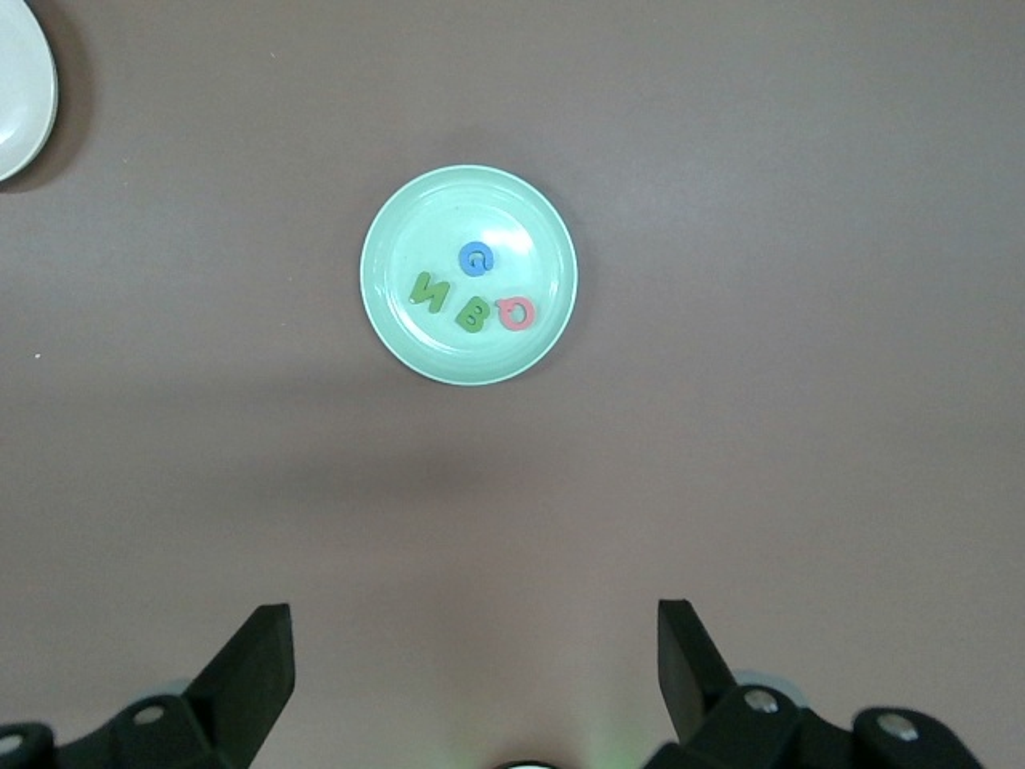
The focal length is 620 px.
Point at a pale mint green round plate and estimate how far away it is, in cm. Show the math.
Pixel: (389, 321)
Endpoints: (468, 165), (468, 385)
Span in pixels = 385 − 165 = 220 px
Physical span ≈ 19.9 cm
Distance = focal length × physical span ÷ span in pixels = 620 × 19.9 ÷ 220 = 56.1 cm
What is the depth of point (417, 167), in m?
0.57
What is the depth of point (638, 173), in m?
0.57
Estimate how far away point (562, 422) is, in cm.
61.1
